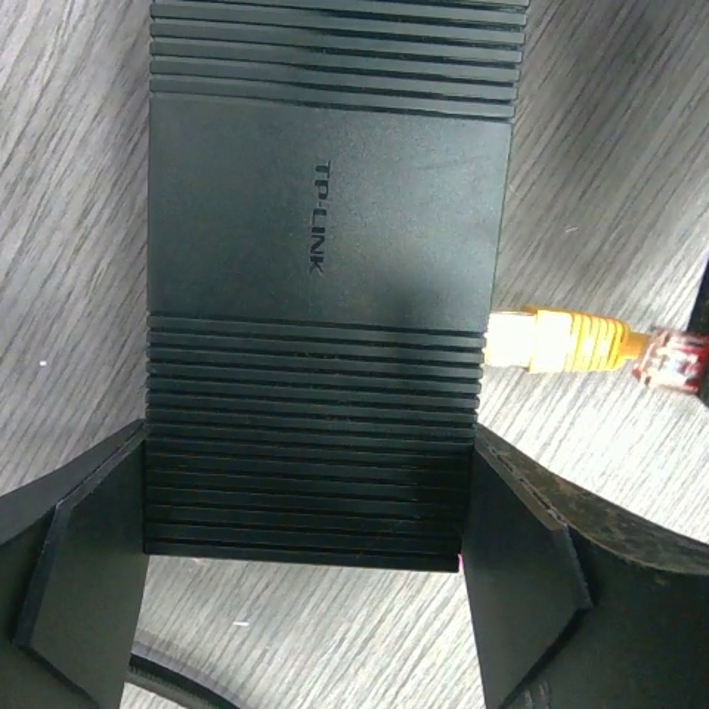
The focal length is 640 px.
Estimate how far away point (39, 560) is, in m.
0.08
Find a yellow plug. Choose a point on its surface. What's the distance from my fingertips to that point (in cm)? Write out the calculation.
Where the fingertips would meet: pixel (299, 434), depth ≈ 14.9 cm
Yellow plug: pixel (545, 340), depth ≈ 13.1 cm
Forward = object depth − fingertip depth = 13.1 − 14.9 = -1.8 cm
Right of the fingertips ≈ 5.1 cm
Down from the fingertips ≈ -2.1 cm
Distance = √(forward² + right² + down²) = √((-1.8)² + 5.1² + (-2.1)²) = 5.8 cm
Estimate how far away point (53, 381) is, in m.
0.14
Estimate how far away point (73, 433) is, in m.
0.15
